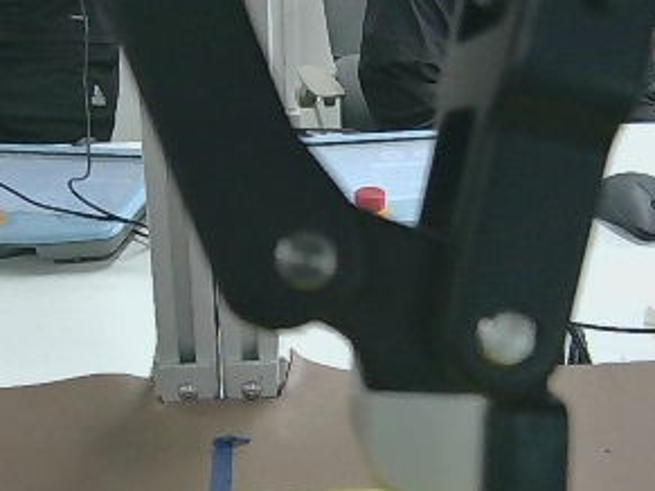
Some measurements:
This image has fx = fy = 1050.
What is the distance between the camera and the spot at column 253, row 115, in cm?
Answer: 10.8
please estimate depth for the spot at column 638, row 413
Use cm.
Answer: 54.5
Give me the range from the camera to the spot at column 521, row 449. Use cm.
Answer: 10.5
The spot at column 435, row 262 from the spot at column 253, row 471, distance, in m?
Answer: 0.407
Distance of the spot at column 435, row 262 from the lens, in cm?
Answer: 10.9
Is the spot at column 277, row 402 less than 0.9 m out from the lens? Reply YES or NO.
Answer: YES
